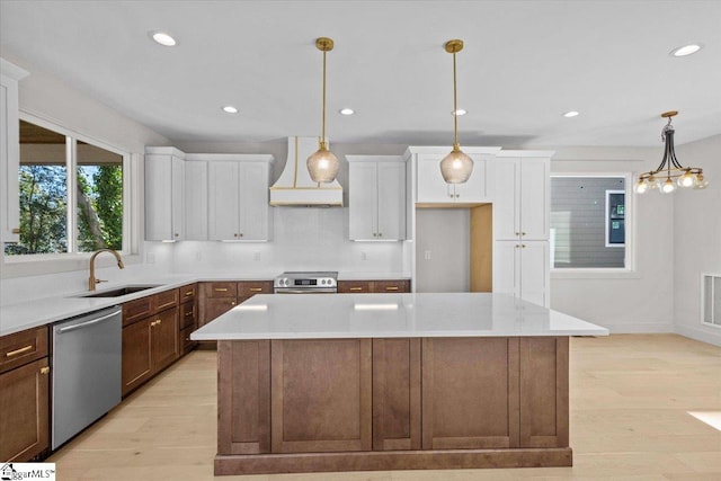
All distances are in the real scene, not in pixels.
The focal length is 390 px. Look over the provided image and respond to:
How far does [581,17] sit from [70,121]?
3815 mm

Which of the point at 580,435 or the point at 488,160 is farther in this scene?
the point at 488,160

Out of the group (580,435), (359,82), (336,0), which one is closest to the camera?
(336,0)

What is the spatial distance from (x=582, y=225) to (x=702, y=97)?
2.30 m

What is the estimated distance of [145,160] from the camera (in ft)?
14.5

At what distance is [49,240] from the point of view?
309 centimetres

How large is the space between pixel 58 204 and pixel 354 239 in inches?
115

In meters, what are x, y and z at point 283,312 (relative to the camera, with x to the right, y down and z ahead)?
(-0.46, 0.43, 2.34)

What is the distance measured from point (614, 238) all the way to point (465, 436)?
4586mm

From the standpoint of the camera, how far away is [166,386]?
342 cm

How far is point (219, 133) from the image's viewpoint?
464 centimetres

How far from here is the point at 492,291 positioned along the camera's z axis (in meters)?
4.55

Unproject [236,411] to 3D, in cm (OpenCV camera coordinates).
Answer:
(-67, 92, 208)

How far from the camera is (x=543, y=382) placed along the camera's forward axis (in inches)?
84.1

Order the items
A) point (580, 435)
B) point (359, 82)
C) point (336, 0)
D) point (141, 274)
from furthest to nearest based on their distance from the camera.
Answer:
point (141, 274) → point (359, 82) → point (580, 435) → point (336, 0)

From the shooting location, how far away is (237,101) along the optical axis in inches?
141

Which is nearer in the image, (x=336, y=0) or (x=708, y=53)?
(x=336, y=0)

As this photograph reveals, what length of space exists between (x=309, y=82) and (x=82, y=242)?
2.47 meters

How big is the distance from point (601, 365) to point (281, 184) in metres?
3.92

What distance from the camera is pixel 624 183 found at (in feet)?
17.8

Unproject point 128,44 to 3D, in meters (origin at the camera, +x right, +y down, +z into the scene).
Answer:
(-1.49, -1.26, 2.51)

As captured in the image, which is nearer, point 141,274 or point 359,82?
point 359,82

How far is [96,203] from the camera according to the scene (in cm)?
375
